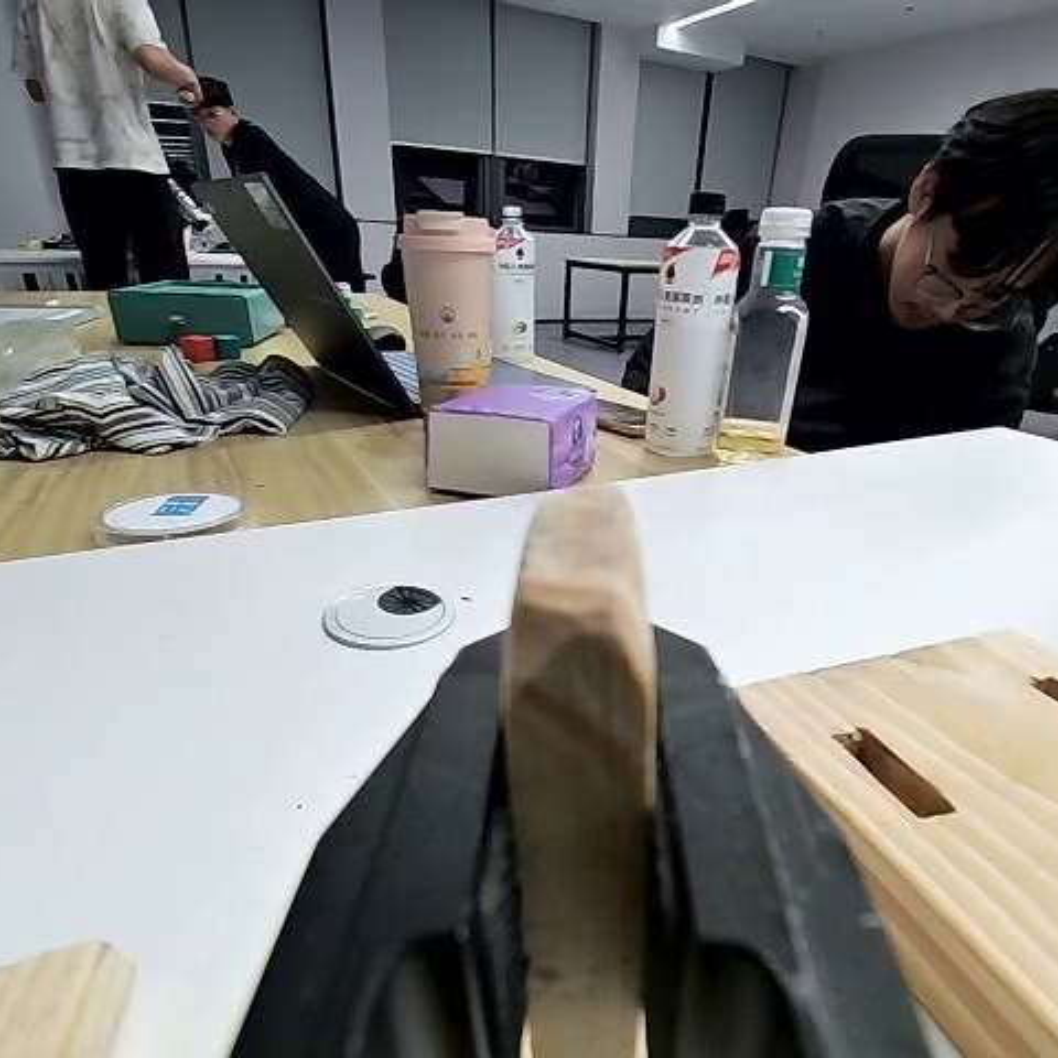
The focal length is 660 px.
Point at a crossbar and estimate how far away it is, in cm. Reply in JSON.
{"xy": [574, 660], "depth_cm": 5.9}
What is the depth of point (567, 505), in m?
0.078
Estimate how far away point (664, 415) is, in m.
0.565
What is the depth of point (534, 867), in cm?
6.4
